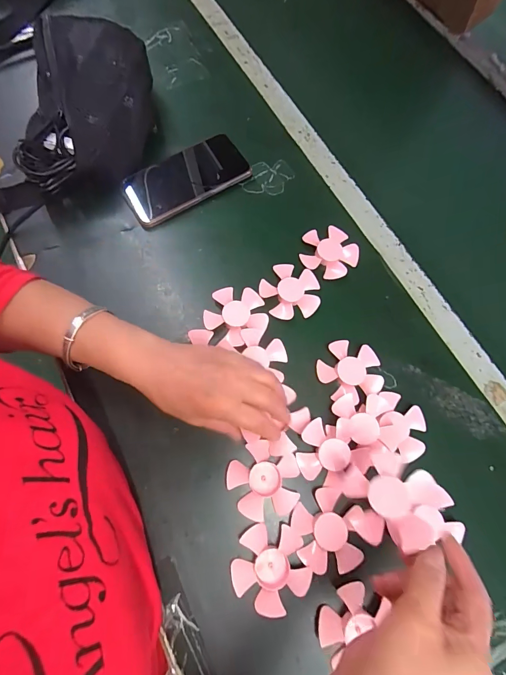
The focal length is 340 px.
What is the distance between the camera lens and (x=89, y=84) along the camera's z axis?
401mm

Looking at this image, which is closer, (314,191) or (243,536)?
(243,536)

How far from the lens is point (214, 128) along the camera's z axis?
458 mm

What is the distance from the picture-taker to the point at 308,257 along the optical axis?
1.374ft

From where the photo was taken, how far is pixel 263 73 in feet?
1.745

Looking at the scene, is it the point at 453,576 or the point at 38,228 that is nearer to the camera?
the point at 453,576

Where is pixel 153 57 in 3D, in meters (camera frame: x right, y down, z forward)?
(-0.156, -0.438, 0.522)

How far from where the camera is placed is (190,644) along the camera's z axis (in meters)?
0.296

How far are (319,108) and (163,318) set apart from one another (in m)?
0.989

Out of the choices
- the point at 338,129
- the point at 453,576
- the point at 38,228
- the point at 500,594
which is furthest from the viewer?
the point at 338,129

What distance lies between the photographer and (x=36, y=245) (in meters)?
0.412

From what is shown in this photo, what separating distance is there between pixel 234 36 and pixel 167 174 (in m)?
0.303

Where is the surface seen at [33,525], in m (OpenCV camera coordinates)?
(-0.120, 0.103, 0.184)

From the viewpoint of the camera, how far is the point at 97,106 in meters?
0.406

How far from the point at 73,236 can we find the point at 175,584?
0.402 m

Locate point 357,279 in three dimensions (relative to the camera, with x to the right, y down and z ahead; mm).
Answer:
(130, -72, 417)

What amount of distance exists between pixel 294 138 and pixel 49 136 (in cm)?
31.9

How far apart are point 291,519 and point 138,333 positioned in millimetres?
229

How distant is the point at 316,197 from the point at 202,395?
316mm

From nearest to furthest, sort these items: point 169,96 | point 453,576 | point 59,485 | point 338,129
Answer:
point 59,485, point 453,576, point 169,96, point 338,129

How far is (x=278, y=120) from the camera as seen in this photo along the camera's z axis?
484 millimetres

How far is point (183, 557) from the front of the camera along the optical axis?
31.7 centimetres

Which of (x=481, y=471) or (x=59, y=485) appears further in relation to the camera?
(x=481, y=471)
